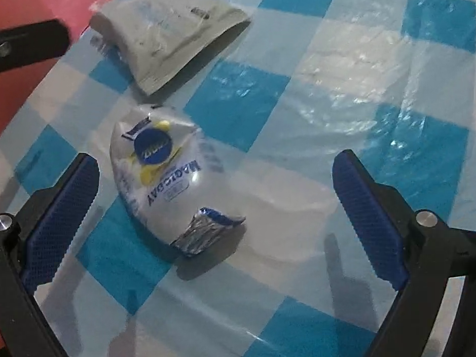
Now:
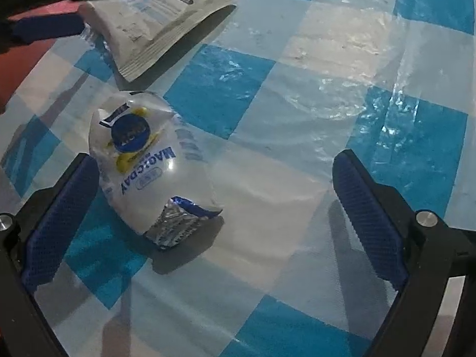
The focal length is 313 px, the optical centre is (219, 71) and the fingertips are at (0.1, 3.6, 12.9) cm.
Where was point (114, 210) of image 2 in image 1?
[139, 220]
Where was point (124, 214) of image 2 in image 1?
[150, 224]
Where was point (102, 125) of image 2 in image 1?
[124, 137]
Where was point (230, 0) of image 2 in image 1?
[245, 15]
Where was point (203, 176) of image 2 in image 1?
[225, 187]
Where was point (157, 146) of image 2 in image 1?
[181, 159]
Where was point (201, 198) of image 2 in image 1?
[226, 208]
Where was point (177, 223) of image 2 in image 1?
[204, 232]
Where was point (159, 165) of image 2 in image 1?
[185, 178]
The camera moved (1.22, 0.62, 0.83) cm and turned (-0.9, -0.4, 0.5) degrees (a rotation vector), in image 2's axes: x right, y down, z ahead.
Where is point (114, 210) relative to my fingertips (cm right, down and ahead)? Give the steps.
Same point in image 1: (139, 220)
Lens distortion: too large to triangulate
Depth ≈ 13.9 cm
Right of the camera ≈ -5.2 cm
Down from the camera ≈ 7.0 cm
Offset = (right, down, depth) - fingertips = (-5.2, 7.0, 13.9) - (0.1, 3.6, 12.9) = (-5.3, 3.4, 1.0) cm
Is that point where the fingertips would close? no
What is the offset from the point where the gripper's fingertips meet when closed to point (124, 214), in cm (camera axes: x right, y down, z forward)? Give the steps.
Same point in image 1: (150, 224)
Lens distortion: too large to triangulate
Depth ≈ 13.1 cm
Right of the camera ≈ -4.4 cm
Down from the camera ≈ 6.7 cm
Offset = (right, down, depth) - fingertips = (-4.4, 6.7, 13.1) - (0.1, 3.6, 12.9) = (-4.5, 3.1, 0.2) cm
Is that point where the fingertips would close? no
